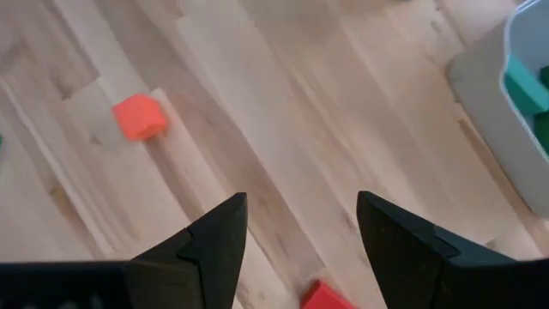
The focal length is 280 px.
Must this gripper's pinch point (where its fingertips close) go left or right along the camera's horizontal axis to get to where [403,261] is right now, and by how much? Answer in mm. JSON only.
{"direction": "right", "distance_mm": 22}

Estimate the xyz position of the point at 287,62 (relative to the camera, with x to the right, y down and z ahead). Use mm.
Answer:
(7, -90, 268)

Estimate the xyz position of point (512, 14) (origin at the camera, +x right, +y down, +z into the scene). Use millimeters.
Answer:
(171, -104, 203)

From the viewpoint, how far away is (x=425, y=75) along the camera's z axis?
0.873 ft

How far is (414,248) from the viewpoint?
0.224 feet

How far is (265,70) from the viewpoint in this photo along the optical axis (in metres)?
0.268

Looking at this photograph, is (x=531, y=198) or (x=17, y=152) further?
(x=17, y=152)

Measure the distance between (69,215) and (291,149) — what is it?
0.737 ft

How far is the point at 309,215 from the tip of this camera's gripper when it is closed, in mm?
160

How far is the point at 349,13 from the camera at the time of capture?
26.9cm

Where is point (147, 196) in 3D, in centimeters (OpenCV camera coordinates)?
(-12.8, 4.0, 26.6)

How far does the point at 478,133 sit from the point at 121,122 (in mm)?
329

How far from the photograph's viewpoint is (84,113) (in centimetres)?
26.9

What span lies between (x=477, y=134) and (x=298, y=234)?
19.6 centimetres

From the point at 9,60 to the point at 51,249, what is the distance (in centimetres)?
19.0

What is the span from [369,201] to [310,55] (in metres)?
0.206

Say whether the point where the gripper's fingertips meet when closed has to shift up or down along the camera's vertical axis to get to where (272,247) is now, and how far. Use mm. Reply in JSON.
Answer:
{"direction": "down", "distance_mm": 69}

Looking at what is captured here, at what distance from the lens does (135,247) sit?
26.4cm

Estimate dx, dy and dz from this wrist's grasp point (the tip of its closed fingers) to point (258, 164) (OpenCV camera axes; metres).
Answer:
(-0.031, -0.009, 0.156)

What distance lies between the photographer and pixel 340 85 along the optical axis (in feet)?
0.875

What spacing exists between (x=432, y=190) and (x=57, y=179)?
0.362 metres

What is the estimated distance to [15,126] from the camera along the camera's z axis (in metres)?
0.270

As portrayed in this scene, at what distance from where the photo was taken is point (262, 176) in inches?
10.43

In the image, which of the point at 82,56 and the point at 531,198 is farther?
the point at 82,56
